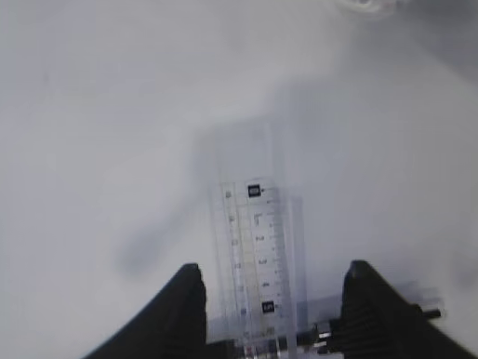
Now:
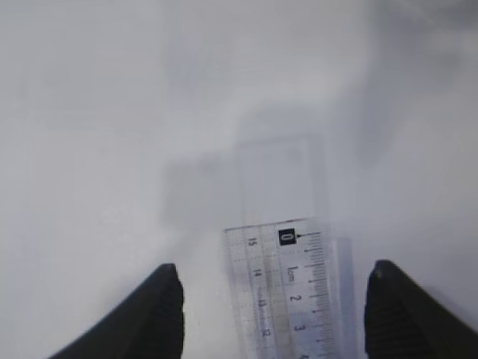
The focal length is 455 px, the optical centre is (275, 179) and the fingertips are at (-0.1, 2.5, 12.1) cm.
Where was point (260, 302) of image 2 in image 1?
[233, 242]
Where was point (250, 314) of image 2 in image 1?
[226, 251]
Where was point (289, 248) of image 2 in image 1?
[255, 199]
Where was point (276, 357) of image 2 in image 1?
[245, 285]
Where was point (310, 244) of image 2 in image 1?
[271, 196]
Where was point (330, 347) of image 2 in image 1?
[285, 276]
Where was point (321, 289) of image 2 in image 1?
[278, 231]
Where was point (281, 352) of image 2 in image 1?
[248, 281]
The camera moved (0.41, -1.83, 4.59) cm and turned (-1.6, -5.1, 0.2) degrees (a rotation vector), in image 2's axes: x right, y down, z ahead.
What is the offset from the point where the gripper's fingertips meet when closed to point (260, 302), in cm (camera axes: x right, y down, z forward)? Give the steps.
In image 1: (233, 242)
Lens distortion: small
With the camera's turn undone = (233, 242) rotated by (1.6, 5.1, -0.2) degrees = (274, 229)
Parallax in y = 229 - 302 = -73 px
Pixels from centre = 229 - 179 = 50 px
Depth = (focal length · move down - pixels from centre · move ahead) / parallax = (455 · (-1.83) - 50 · 4.59) / (-73) = (-832.65 - 229.5) / (-73) = -1062.15 / (-73) = 14.6 cm
Right of the camera = (x - centre x) · depth / focal length = (260 - 275) · 14.6 / 455 = -0.5 cm
Down from the camera = (y - centre y) · depth / focal length = (302 - 179) · 14.6 / 455 = 3.9 cm
Offset = (right, down, depth) - fingertips = (-0.5, 3.9, 14.6) - (-0.1, 2.5, 12.1) = (-0.4, 1.4, 2.5) cm
Between the fingers? no
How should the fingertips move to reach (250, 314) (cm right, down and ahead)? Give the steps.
In image 1: (226, 251)
Lens distortion: small
With the camera's turn undone = (226, 251) rotated by (1.6, 5.1, -0.2) degrees = (267, 238)
Parallax in y = 238 - 314 = -76 px
Pixels from centre = 238 - 179 = 59 px
Depth = (focal length · move down - pixels from centre · move ahead) / parallax = (455 · (-1.83) - 59 · 4.59) / (-76) = (-832.65 - 270.81) / (-76) = -1103.46 / (-76) = 14.5 cm
Right of the camera = (x - centre x) · depth / focal length = (250 - 275) · 14.5 / 455 = -0.8 cm
Down from the camera = (y - centre y) · depth / focal length = (314 - 179) · 14.5 / 455 = 4.3 cm
Offset = (right, down, depth) - fingertips = (-0.8, 4.3, 14.5) - (-0.1, 2.5, 12.1) = (-0.7, 1.8, 2.4) cm
Between the fingers? no
